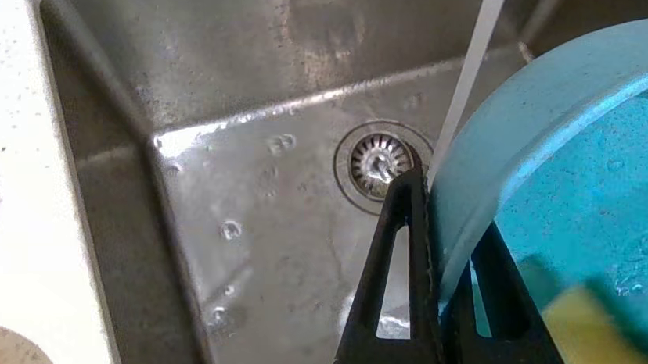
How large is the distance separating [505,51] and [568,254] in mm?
514

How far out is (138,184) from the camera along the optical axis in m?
0.48

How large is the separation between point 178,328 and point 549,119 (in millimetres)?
408

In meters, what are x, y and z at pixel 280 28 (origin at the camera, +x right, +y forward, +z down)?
(-0.037, 0.476, -0.139)

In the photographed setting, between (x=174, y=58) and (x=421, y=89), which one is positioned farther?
(x=421, y=89)

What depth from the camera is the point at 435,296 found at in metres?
0.09

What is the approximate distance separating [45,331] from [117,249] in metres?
0.08

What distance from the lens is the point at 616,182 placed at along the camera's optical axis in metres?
0.15

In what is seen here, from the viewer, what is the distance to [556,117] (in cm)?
8.6

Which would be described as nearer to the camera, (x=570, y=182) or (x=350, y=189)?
(x=570, y=182)

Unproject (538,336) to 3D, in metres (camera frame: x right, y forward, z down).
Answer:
(0.036, 0.080, 0.026)

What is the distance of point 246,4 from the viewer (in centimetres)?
43.8

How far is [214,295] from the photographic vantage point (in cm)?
51.1

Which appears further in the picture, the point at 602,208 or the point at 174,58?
the point at 174,58

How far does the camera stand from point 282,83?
1.811 feet

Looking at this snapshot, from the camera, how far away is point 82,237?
306 millimetres

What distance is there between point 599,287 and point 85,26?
39.9 cm
